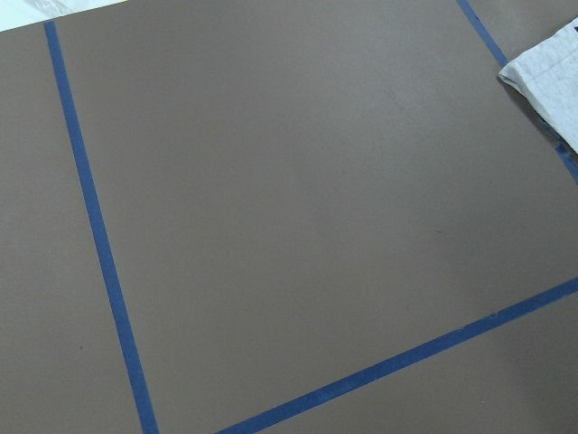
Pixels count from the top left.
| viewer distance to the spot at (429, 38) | 0.418m |
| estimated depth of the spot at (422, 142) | 0.379m |
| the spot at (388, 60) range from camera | 0.406m |
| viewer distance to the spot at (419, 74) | 0.403m |
